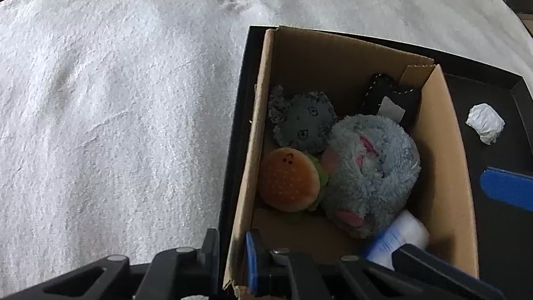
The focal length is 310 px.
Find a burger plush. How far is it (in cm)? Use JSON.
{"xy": [290, 181], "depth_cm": 20.7}
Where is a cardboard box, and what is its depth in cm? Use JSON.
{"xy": [452, 150], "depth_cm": 17.0}
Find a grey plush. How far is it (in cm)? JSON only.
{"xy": [305, 123], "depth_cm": 24.3}
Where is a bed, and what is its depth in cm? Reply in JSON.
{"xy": [69, 112], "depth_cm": 30.2}
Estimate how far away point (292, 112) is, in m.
0.25
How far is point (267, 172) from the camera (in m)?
0.22
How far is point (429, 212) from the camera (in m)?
0.19
